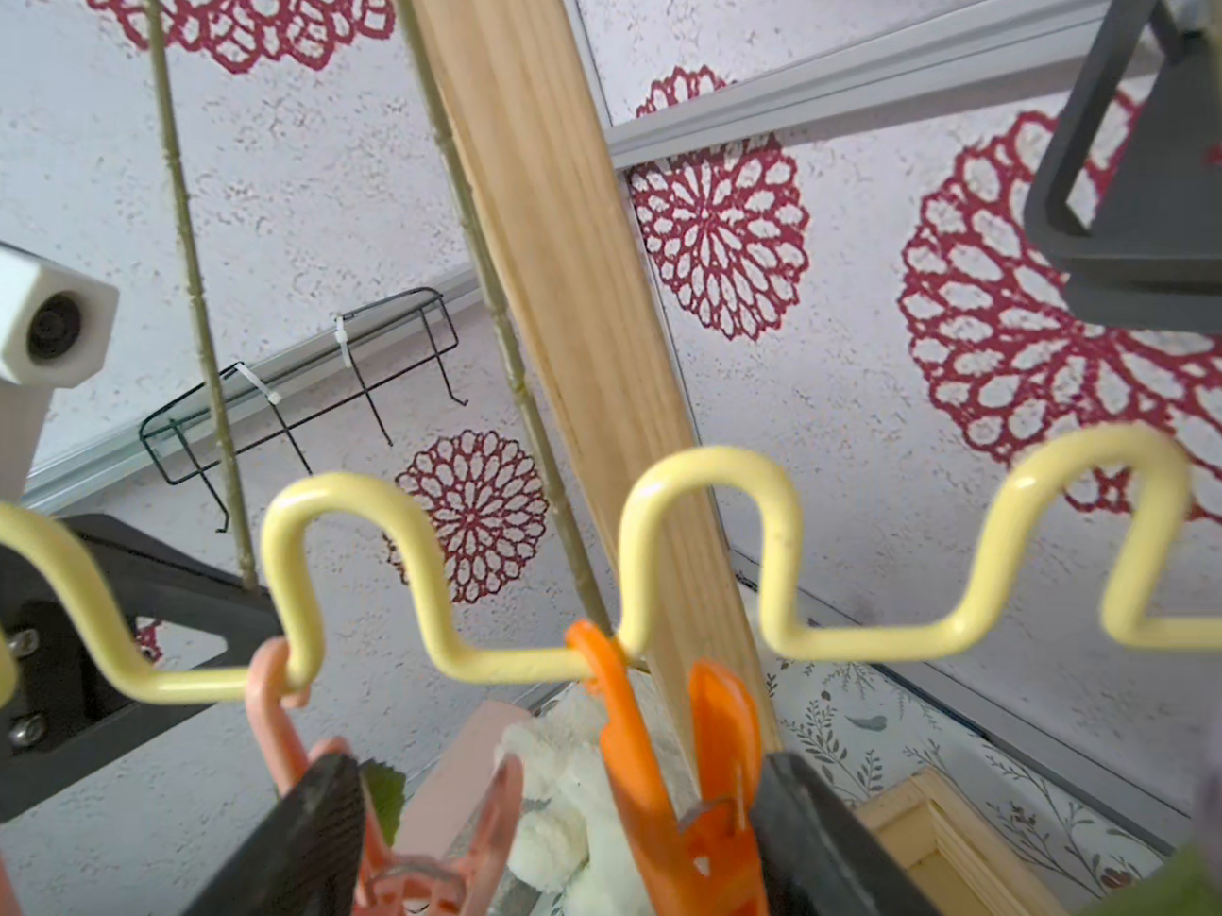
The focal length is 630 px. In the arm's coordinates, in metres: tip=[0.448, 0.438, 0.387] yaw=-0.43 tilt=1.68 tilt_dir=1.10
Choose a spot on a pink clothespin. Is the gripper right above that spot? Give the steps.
Pink clothespin: pixel (434, 889)
Spot straight below the gripper: (561, 792)
Error right in the image ≈ -0.027 m
Error up in the image ≈ 0.002 m
Image right, in the arm's axes = (cos(yaw), sin(yaw)) = (cos(-0.43), sin(-0.43)) = (0.909, -0.417)
Image up, in the arm's axes = (-sin(yaw), cos(yaw)) = (0.417, 0.909)
Move = error right × image right + error up × image up = -0.027 × (0.909, -0.417) + 0.002 × (0.417, 0.909) = (-0.024, 0.013) m
New position = tip + move = (0.448, 0.438) + (-0.024, 0.013) = (0.424, 0.451) m
Length of the move = √((-0.024)² + 0.013²) = 0.027 m
Lined up (within 0.02 m)? 0.027 ≥ 0.02, so no
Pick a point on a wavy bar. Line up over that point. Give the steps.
Wavy bar: pixel (335, 506)
Spot straight below the gripper: (561, 792)
Error right in the image ≈ -0.012 m
Error up in the image ≈ -0.001 m
Image right, in the arm's axes = (cos(yaw), sin(yaw)) = (cos(-0.43), sin(-0.43)) = (0.909, -0.417)
Image up, in the arm's axes = (-sin(yaw), cos(yaw)) = (0.417, 0.909)
Move = error right × image right + error up × image up = -0.012 × (0.909, -0.417) + (-0.001) × (0.417, 0.909) = (-0.011, 0.004) m
New position = tip + move = (0.448, 0.438) + (-0.011, 0.004) = (0.437, 0.442) m
Length of the move = √((-0.011)² + 0.004²) = 0.012 m
Lined up before moving (within 0.02 m)? 0.012 < 0.02, so yes
